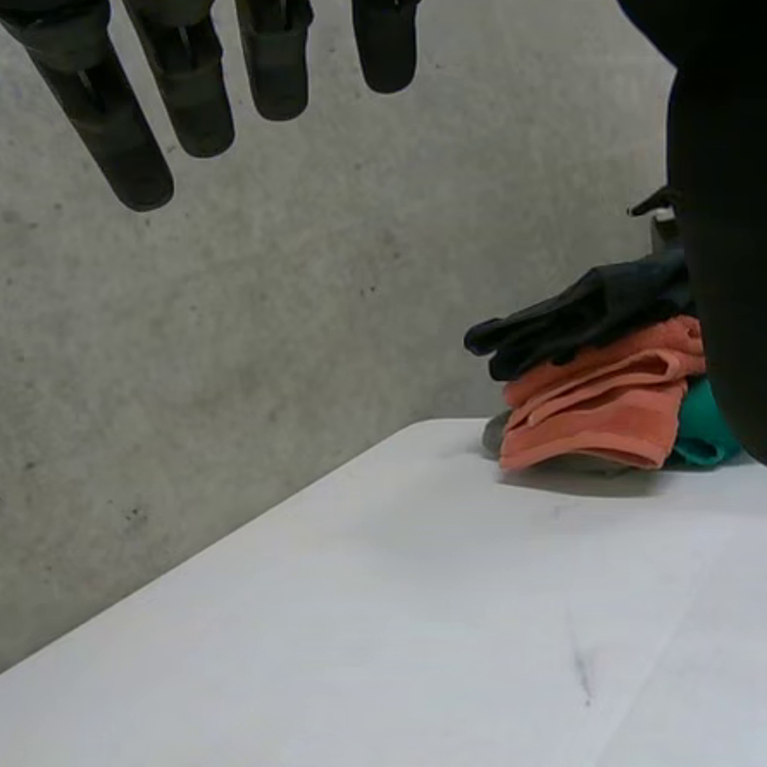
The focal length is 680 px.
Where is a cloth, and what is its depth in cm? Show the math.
Location: (705, 443)
Opposite edges: (683, 400), (715, 465)
Span in pixels = sqrt((715 - 683)^2 + (465 - 400)^2) = 72 px
Actual span: about 6.5 cm
Distance from the camera = focal length * actual span / span in pixels = 680 * 6.5 / 72 = 61.4 cm
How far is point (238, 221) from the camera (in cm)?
82.3
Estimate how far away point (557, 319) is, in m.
0.65
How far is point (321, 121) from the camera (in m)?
0.92
